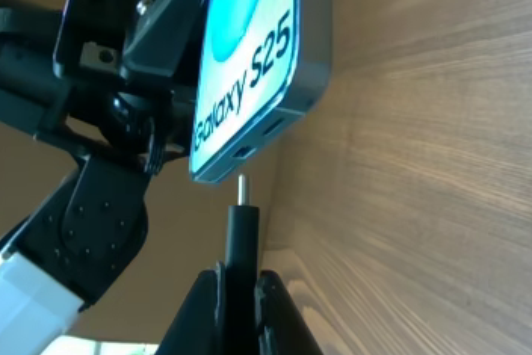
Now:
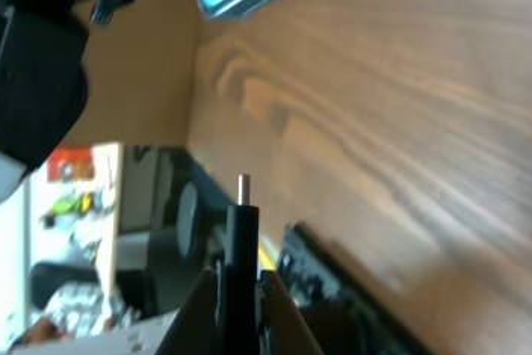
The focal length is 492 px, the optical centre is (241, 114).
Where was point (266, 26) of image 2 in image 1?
[325, 258]
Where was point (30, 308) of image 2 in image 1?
out of view
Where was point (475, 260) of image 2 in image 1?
out of view
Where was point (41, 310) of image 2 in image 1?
out of view
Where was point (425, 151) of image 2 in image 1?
out of view
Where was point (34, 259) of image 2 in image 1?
out of view
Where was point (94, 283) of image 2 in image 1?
out of view
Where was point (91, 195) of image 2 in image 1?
out of view
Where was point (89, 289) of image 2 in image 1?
out of view
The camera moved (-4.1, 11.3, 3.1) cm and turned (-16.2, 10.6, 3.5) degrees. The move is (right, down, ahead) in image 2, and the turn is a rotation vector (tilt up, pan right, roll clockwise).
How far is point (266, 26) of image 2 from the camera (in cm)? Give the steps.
Match in image 1: (325, 258)
Lens distortion: small
Without the rotation = (325, 258) rotated by (16.2, -10.6, -3.5) degrees = (235, 111)
Disparity in y = 111 − 26 = 85 px
Pixels from centre = 111 − 114 = -3 px
Depth = (focal length × move down − pixels from centre × move ahead) ÷ disparity = (492 × 11.3 − (-3) × 3.1) ÷ 85 = (5559.6 − (-9.3)) ÷ 85 = 5568.9 ÷ 85 = 65.5 cm
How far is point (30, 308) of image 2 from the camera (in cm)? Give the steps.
Match in image 1: out of view, so can't triangulate
Depth ≈ 245.8 cm
